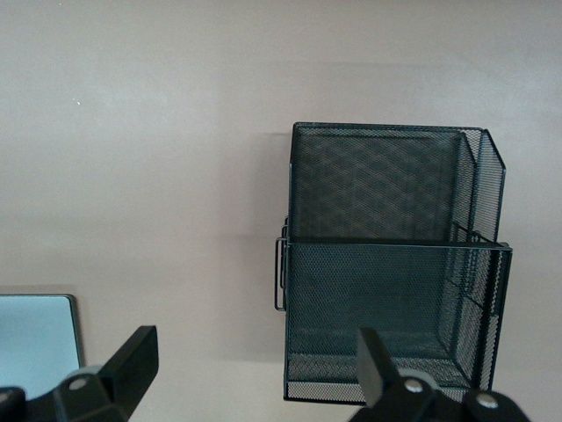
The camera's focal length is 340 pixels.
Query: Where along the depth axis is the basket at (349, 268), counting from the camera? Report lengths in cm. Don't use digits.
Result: fifty-three centimetres
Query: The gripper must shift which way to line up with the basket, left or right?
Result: right
